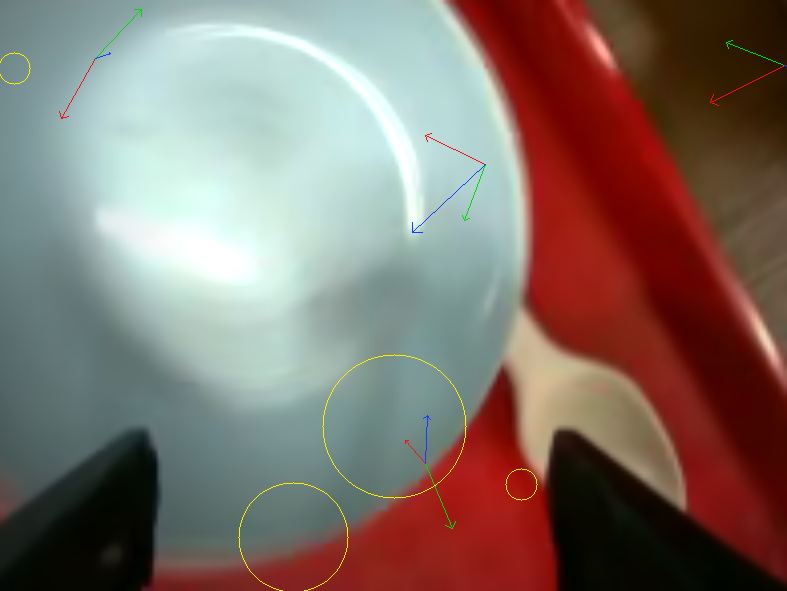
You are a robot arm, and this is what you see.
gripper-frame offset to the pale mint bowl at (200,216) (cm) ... left 3.7; up 0.8; forward 7.2
